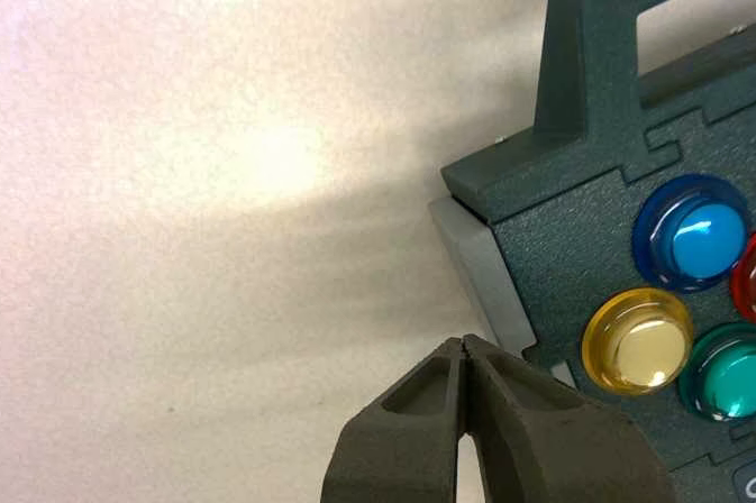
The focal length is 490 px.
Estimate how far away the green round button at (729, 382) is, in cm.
14.6
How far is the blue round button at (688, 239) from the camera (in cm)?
13.2
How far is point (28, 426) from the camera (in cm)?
21.4
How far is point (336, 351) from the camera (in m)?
0.222
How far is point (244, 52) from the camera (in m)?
0.185
